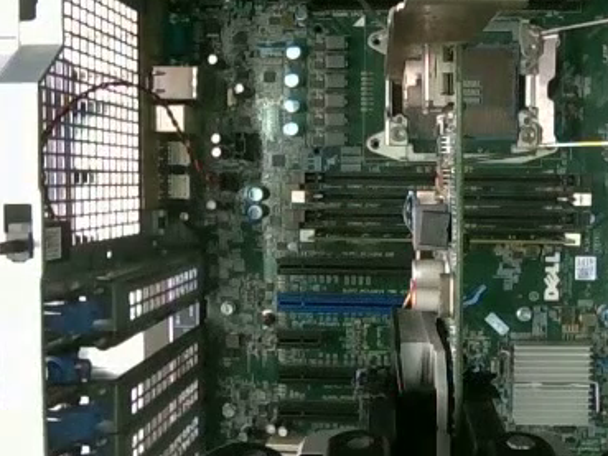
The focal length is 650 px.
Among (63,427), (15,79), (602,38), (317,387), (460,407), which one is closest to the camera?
(460,407)

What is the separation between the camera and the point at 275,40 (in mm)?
357

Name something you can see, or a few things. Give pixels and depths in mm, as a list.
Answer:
- gpu (424, 297): 159 mm
- processor socket (496, 94): 336 mm

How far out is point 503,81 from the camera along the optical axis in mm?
335

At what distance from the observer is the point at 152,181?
34.7 cm

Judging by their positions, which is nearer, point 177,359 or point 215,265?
point 177,359

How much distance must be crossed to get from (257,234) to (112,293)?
112 millimetres

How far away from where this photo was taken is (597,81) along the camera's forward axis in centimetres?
32.7

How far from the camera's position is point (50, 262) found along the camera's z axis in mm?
236

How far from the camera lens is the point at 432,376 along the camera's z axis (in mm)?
141

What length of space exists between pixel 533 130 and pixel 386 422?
24.6 cm

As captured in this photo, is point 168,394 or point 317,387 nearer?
point 168,394

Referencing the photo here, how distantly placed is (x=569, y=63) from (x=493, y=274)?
0.121m

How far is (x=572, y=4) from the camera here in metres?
0.319

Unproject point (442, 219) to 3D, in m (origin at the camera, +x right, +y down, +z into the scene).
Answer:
(0.033, -0.002, 0.150)

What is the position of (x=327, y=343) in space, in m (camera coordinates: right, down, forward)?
(0.014, 0.064, 0.364)

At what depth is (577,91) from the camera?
32.9 cm

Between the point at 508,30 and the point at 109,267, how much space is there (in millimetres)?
231
